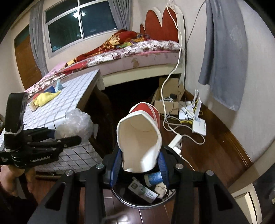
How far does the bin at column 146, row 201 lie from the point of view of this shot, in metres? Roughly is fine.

0.36

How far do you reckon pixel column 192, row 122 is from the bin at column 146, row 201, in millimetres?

578

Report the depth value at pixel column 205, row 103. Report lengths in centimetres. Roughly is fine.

75

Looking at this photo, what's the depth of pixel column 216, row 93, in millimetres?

404

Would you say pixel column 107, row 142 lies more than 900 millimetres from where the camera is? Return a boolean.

False

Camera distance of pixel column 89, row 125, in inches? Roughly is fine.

7

